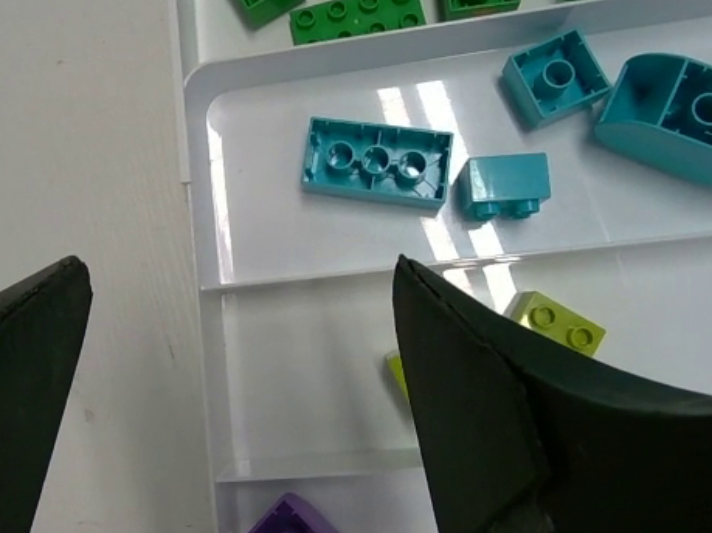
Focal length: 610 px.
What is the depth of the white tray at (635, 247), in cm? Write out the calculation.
Physical size ≈ 22.0 cm
Edges: (195, 222), (685, 182)
Size in pixels = √((685 - 195)² + (222 - 182)²) = 492 px
Depth = focal length × physical size / size in pixels = 610 × 22.0 / 492 = 27.3 cm
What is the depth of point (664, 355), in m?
0.257
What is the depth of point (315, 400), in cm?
28.0
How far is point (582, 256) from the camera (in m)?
0.270
